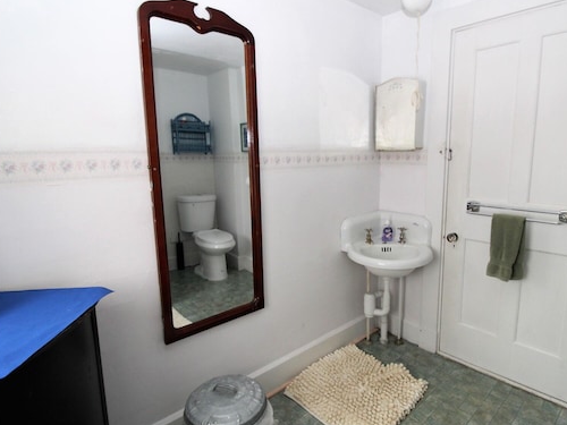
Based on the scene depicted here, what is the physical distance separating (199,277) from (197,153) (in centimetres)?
57

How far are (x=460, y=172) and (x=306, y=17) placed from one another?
4.06 feet

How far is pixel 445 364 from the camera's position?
7.00 ft

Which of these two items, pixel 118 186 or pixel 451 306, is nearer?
pixel 118 186

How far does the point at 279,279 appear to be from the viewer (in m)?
1.96

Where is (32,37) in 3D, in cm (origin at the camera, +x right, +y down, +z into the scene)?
(-78, -55, 117)

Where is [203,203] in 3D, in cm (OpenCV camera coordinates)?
(-36, -4, 163)

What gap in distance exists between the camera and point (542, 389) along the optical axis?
180 cm

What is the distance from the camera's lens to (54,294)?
111cm

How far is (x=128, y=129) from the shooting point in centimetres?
137

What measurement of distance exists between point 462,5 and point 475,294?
1666 mm

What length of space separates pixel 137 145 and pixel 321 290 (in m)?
1.36

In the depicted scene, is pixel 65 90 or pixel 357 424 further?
pixel 357 424

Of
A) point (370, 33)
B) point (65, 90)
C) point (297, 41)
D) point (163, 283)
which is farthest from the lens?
point (370, 33)

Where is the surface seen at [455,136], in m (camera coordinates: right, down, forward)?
(1.02, -0.45, 2.00)

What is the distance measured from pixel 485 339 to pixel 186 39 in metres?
2.26

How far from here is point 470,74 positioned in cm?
190

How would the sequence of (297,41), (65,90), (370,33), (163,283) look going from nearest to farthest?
1. (65,90)
2. (163,283)
3. (297,41)
4. (370,33)

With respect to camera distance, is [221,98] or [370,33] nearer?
[221,98]

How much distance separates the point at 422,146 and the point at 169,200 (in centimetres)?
154

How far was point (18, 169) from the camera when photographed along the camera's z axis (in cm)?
118

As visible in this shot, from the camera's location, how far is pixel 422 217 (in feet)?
7.25

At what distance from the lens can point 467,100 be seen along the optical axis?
1.92 meters
